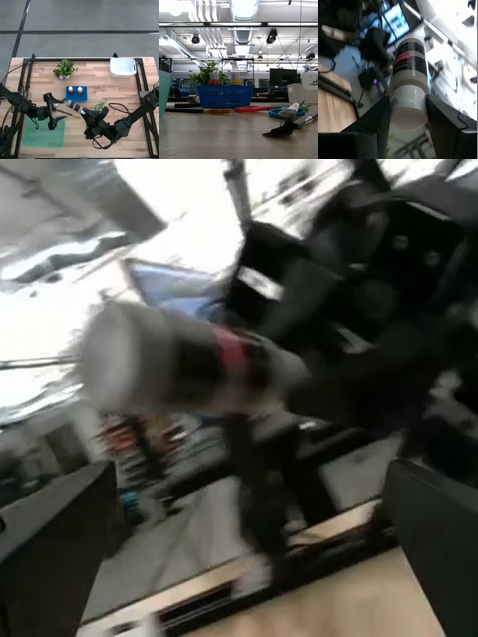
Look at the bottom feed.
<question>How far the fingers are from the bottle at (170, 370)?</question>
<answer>1.5 in</answer>
